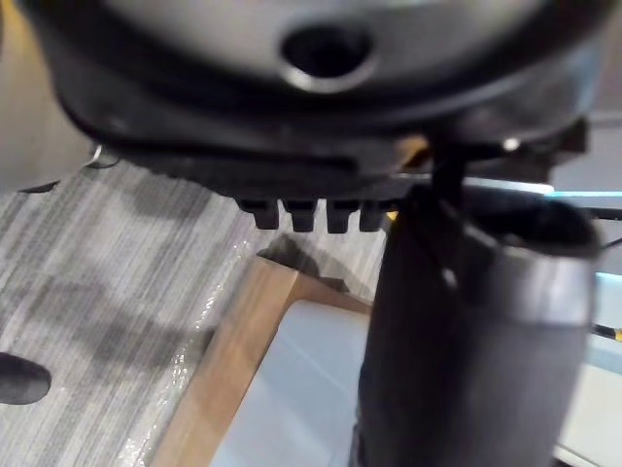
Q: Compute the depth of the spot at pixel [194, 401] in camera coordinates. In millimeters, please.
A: Roughly 699 millimeters.
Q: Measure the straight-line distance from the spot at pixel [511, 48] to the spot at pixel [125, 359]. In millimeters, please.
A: Roughly 767 millimeters.
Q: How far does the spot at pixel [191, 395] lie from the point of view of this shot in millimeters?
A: Close to 716 millimeters.
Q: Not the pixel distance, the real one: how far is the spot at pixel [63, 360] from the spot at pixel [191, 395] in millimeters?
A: approx 285 millimeters
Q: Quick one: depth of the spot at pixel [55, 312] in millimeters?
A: The camera is 521 millimeters from the spot at pixel [55, 312].
